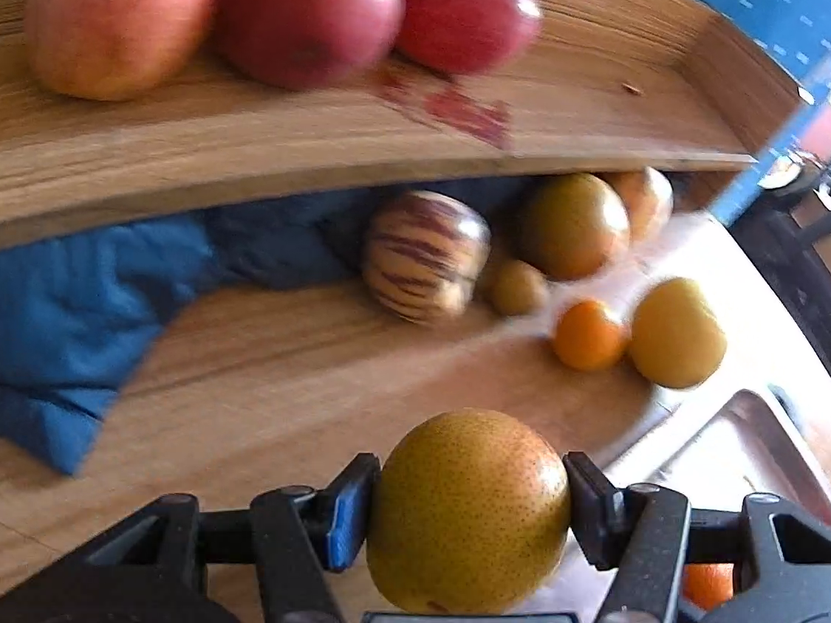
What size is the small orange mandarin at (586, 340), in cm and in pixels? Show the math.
Physical span ~ 3.2 cm
Opposite edges: (564, 363), (613, 314)
Apparent span = sqrt((613 - 564)**2 + (363 - 314)**2) = 69 px
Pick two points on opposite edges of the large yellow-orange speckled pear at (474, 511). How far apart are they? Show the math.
Physical span ~ 4.5 cm
Opposite edges: (371, 511), (569, 511)
Apparent span = 569 - 371 = 198 px
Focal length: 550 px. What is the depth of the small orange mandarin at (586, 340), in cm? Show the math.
Distance = focal length * physical span / apparent span = 550 * 3.2 / 69 = 25.5 cm
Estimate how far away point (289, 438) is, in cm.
18.4
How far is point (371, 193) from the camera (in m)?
0.209
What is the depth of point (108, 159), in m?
0.131
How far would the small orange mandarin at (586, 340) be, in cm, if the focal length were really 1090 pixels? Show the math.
Distance = focal length * physical span / apparent span = 1090 * 3.2 / 69 = 50.6 cm
